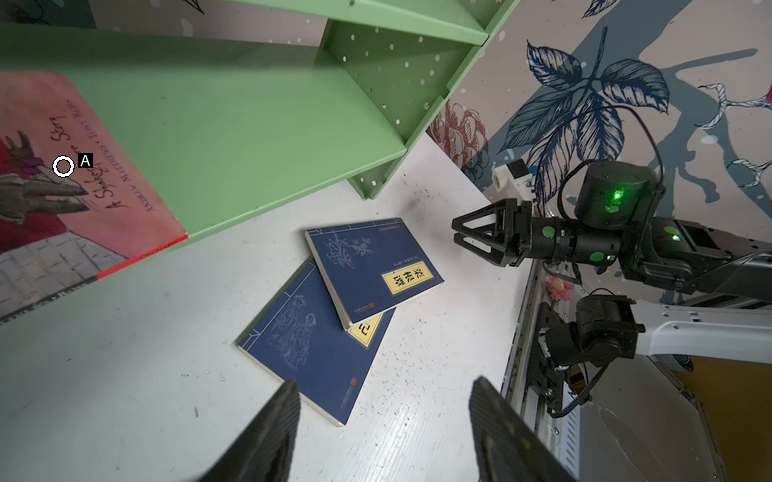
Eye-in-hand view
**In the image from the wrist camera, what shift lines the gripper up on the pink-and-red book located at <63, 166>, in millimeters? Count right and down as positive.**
(-186, -50)

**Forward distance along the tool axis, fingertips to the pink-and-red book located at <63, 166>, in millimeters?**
95

